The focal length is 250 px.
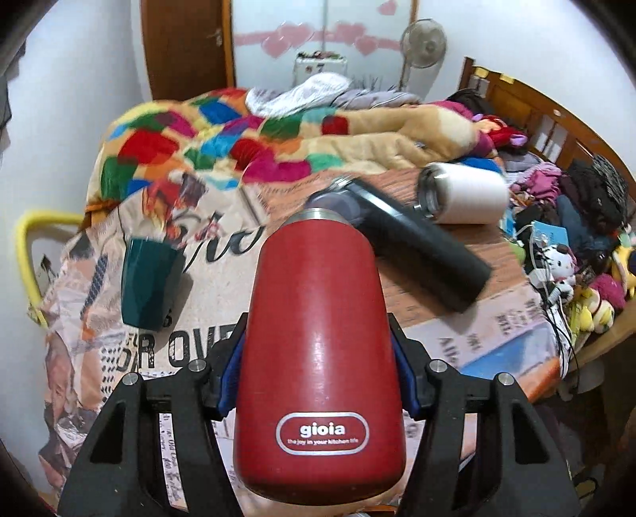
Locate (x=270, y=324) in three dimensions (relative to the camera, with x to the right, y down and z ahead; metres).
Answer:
(-0.016, 0.023, 0.080)

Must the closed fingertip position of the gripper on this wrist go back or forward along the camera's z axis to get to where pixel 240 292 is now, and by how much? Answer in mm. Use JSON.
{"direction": "forward", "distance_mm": 125}

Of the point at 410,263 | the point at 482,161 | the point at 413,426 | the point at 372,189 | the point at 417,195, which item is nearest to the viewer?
the point at 413,426

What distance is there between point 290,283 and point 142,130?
0.73 m

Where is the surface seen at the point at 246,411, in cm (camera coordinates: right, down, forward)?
(-2.3, 4.8, 6.3)

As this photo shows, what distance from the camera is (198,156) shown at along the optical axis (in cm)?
58.2

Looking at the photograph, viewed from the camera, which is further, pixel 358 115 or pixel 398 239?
pixel 358 115

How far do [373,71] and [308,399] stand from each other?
7.688ft

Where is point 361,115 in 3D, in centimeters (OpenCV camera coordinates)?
(12.7, -41.6, 63.1)

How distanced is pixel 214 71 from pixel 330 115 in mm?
2136

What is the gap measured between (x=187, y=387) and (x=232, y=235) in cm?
25.6

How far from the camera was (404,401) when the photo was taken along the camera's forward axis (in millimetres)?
71

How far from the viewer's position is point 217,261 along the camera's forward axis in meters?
0.28

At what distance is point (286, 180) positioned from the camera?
512 millimetres

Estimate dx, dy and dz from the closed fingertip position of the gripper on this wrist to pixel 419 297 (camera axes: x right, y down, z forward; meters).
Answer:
(0.114, 0.012, 0.127)

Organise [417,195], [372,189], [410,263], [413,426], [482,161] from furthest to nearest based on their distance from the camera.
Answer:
[482,161], [417,195], [372,189], [410,263], [413,426]

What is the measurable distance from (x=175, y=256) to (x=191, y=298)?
2.21 inches

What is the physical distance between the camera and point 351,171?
0.52m

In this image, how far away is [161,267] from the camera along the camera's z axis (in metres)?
0.21

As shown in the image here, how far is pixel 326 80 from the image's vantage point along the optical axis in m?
0.79

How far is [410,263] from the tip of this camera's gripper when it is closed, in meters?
0.15

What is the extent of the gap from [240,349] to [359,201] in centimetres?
21.1

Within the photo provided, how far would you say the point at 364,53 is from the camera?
1516mm

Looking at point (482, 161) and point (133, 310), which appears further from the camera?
point (482, 161)

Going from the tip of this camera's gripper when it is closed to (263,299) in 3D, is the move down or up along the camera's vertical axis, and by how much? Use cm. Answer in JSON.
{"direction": "up", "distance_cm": 1.8}

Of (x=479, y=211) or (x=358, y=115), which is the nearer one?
(x=479, y=211)

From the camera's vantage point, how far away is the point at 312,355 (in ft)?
0.23
